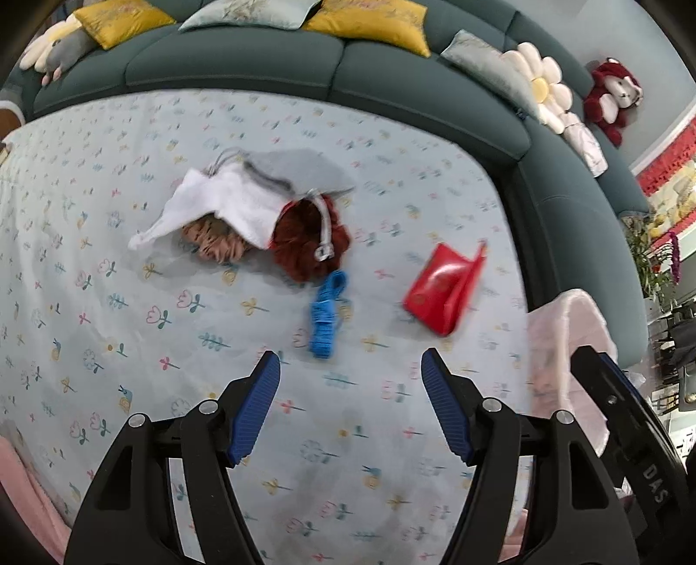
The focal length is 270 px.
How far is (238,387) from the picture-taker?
0.279 ft

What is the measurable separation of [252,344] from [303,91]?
0.712 meters

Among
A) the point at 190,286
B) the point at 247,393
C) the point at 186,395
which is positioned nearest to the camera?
the point at 247,393

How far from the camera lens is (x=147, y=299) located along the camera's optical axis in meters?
0.168

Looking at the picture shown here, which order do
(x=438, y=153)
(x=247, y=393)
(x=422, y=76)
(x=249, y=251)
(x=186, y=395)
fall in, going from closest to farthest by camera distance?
(x=247, y=393) → (x=186, y=395) → (x=249, y=251) → (x=438, y=153) → (x=422, y=76)

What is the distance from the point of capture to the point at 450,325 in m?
0.211

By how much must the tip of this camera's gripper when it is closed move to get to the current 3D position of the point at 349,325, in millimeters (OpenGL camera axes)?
(0, 1, -77)

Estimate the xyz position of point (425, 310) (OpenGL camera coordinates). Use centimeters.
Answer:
(6.5, -2.4, -22.3)

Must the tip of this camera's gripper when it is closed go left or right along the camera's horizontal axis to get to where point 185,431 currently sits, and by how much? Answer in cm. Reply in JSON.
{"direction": "left", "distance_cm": 4.8}

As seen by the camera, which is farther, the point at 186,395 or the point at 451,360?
the point at 451,360

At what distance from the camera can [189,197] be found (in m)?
0.167

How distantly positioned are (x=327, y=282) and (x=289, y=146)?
0.176 metres

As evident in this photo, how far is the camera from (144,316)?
0.163 metres

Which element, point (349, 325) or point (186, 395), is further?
point (349, 325)

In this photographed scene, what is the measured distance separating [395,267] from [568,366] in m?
0.226

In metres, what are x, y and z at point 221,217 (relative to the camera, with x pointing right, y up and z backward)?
(-0.089, 0.046, -0.169)

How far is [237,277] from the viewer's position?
0.198 metres

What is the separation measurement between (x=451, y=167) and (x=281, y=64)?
56.7cm

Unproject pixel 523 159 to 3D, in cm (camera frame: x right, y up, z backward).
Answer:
(60.6, 42.6, -71.1)

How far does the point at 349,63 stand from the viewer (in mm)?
557

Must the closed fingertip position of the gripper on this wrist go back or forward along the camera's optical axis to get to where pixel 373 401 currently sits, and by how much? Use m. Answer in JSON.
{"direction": "forward", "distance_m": 0.057}

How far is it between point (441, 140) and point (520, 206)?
577 mm

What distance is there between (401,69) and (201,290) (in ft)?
2.559

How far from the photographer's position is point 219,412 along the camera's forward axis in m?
0.069

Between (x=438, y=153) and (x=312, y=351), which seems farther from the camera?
(x=438, y=153)

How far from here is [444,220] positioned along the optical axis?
0.933 ft

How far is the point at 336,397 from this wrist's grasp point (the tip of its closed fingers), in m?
0.072
